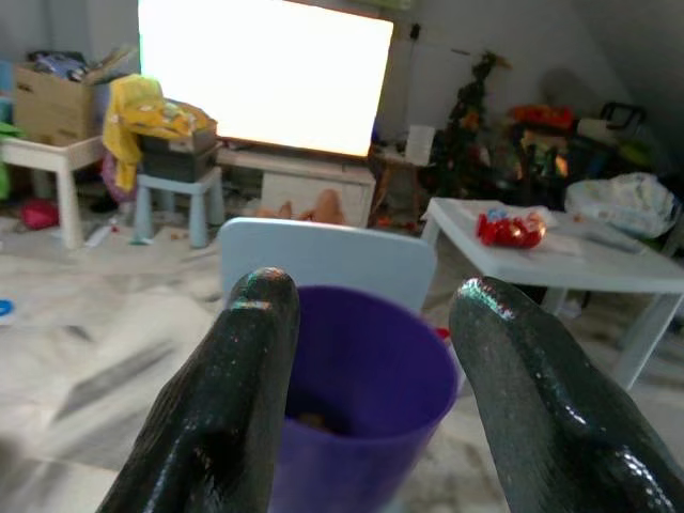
Looking through the camera, the point at 76,377 is about 113.6 cm away.
From the look of it, the point at 44,442 is 96.8 cm from the camera.
Along the camera's viewing axis, the point at 255,331 is 6.9 cm out.
The additional distance from the camera to the point at 473,289, beyond the point at 523,319, is 2.1 cm.
Depth comparison of the point at 251,343 and the point at 84,400: the farther is the point at 84,400.
distance from the point at 76,377 to the point at 44,442 is roughly 19.7 cm
